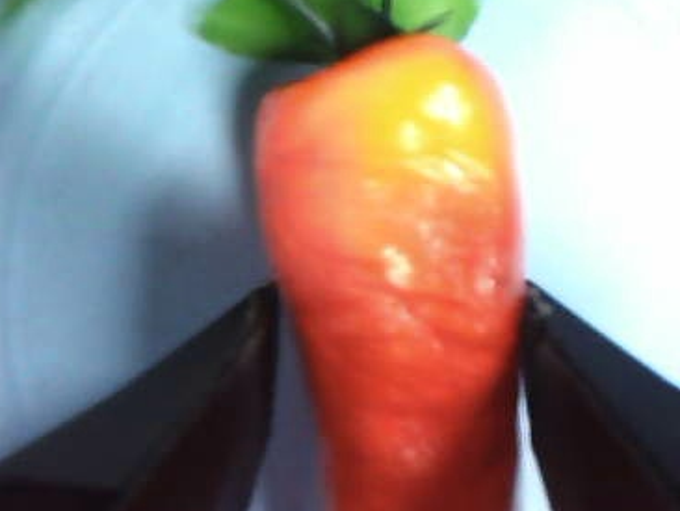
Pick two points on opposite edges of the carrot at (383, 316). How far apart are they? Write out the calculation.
True size ~ 3.2 cm
Endpoints: (298, 326), (520, 302)
Size in pixels = sqrt((520 - 298)**2 + (326 - 302)**2) = 223 px
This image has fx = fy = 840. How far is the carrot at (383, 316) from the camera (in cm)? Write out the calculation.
Depth = focal length * true size / size in pixels = 840 * 3.2 / 223 = 12.1 cm
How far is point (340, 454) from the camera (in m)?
0.12
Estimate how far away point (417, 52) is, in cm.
12.3
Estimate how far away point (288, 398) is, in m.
0.15
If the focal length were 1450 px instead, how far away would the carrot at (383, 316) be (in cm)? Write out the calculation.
Depth = focal length * true size / size in pixels = 1450 * 3.2 / 223 = 20.8 cm
